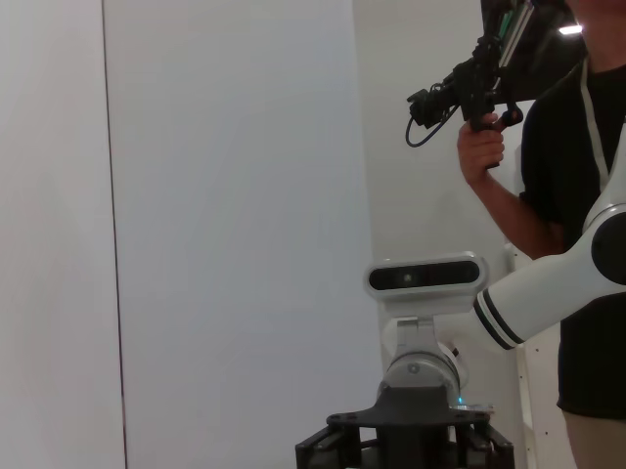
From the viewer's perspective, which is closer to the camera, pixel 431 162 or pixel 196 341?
pixel 196 341

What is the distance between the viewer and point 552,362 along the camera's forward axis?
1699 millimetres

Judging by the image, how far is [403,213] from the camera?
65.12 inches

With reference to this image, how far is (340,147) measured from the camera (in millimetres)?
874

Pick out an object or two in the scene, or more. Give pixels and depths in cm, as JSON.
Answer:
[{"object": "person", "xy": [577, 195], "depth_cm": 93.7}]

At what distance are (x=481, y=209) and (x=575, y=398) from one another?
2.694 ft

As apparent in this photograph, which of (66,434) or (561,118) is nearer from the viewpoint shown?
(66,434)

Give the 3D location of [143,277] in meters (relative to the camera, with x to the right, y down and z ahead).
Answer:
(-0.235, 0.058, 0.861)

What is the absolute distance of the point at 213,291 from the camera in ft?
2.82

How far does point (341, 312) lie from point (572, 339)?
1.189ft

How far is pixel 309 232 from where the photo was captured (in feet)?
2.84

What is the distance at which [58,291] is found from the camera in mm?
734

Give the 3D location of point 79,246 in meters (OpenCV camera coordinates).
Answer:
(-0.296, 0.013, 0.783)

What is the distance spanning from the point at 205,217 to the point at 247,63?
237 millimetres

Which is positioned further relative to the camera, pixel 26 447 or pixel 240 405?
pixel 240 405

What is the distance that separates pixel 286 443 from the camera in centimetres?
84.6

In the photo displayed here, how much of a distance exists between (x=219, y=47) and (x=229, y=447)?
580 millimetres

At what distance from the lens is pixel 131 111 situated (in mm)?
876
